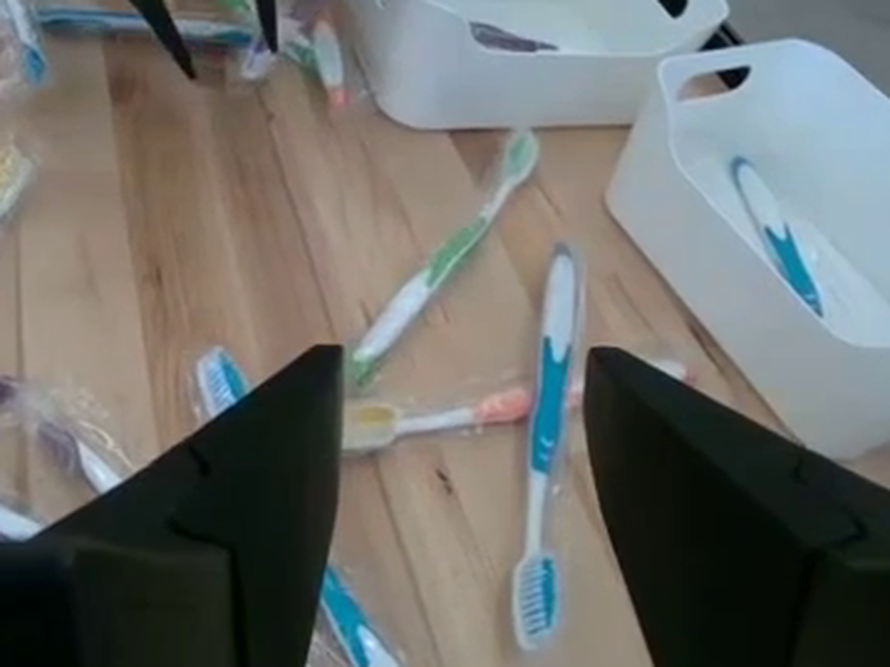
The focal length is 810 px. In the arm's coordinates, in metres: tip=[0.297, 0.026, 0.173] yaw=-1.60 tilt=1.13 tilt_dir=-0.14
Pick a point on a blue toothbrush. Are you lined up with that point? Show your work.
Blue toothbrush: at (784, 239)
Where the gripper would land if lowered vertically: below the picture
Offset right in the picture ≈ 0.244 m
Offset up in the picture ≈ 0.237 m
Picture right, in the arm's axes = (cos(yaw), sin(yaw)) = (cos(-1.60), sin(-1.60)) = (-0.029, -1.000)
Picture up, in the arm's axes = (-sin(yaw), cos(yaw)) = (1.000, -0.029)
Move = offset right · picture right + offset up · picture up = 0.244 · (-0.029, -1.000) + 0.237 · (1.000, -0.029) = (0.230, -0.251) m
Goal = tip + move = (0.297, 0.026) + (0.230, -0.251) = (0.527, -0.225) m
Length of the move = √(0.230² + (-0.251)²) = 0.340 m
Lined up (within 0.02 m)? 0.340 ≥ 0.02, so no
